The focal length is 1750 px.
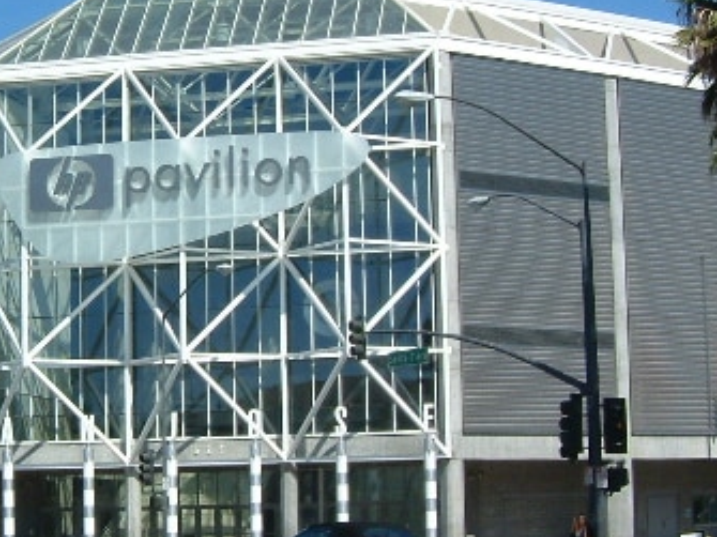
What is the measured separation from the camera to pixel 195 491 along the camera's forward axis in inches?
2628

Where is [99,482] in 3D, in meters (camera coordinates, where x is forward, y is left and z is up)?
(67.38, 10.03, -8.30)

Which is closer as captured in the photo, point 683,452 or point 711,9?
point 711,9

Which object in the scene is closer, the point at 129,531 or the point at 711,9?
the point at 711,9

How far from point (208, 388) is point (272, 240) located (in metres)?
5.94

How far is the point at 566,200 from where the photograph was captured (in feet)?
216

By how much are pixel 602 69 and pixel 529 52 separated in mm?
3564

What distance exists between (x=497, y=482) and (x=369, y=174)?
13.1 metres

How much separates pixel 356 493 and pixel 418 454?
3.66m

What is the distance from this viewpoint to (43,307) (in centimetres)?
6526

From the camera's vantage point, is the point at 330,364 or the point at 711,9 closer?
the point at 711,9

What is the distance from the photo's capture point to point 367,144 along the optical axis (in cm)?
6274

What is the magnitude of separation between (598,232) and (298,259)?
11717 mm

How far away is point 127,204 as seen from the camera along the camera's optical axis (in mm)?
63195

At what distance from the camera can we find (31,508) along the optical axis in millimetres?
69457

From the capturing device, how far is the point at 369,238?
6299cm

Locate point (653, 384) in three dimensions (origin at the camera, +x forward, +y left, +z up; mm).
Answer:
(67292, -11145, -4385)

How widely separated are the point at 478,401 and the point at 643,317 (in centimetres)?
817

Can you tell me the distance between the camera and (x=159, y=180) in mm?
63013

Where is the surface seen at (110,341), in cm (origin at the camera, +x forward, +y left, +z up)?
(6504, 927, -271)

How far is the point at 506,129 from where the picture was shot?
211 ft
